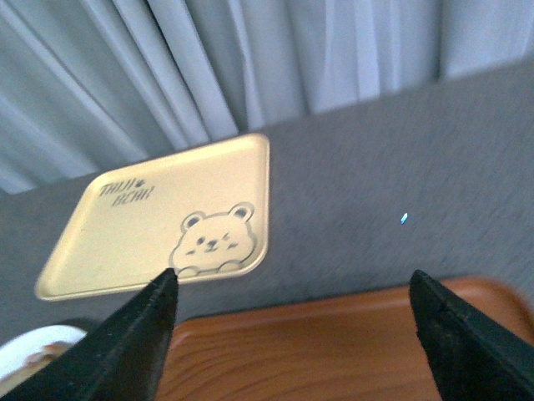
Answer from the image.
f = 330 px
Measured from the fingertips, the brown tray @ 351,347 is 22.7 cm away.
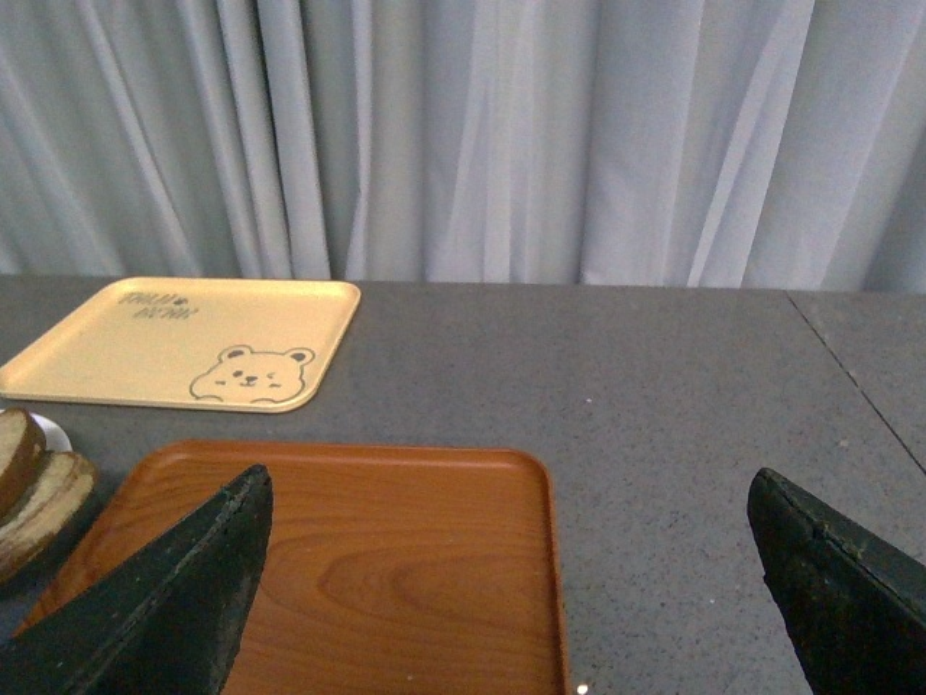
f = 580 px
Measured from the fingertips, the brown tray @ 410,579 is 28.4 cm away.
